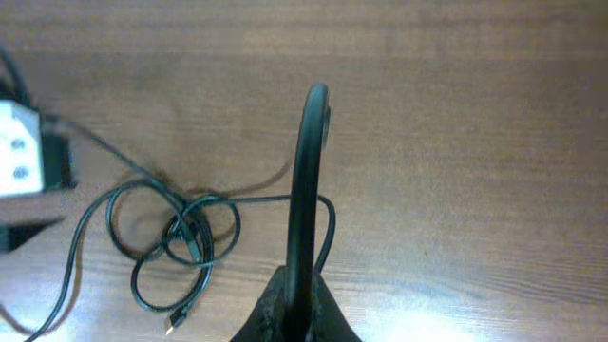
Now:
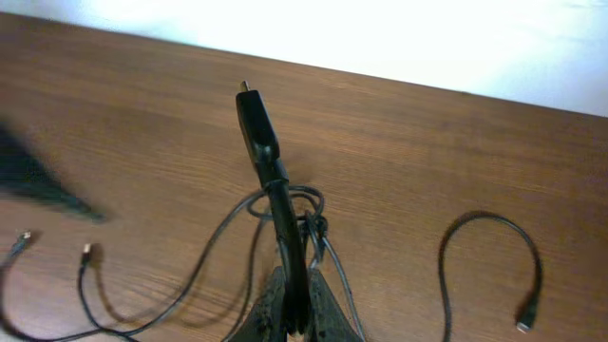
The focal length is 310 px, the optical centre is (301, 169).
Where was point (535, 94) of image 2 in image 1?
out of view
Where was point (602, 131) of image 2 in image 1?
out of view
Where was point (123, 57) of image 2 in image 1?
out of view
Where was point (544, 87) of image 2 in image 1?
out of view
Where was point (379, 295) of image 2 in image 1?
[349, 216]
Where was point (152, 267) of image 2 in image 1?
[88, 238]
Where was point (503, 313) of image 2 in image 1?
[486, 206]
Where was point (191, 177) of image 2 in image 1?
[104, 125]
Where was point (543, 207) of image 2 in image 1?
[528, 77]
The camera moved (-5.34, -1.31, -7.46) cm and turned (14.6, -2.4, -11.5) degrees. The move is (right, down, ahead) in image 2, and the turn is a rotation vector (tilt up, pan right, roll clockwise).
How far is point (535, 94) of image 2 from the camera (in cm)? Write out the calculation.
Same point in image 1: out of view, so can't triangulate
Estimated depth: about 47.2 cm
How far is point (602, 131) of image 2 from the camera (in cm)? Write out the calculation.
Same point in image 1: out of view, so can't triangulate
Estimated depth: about 46.9 cm
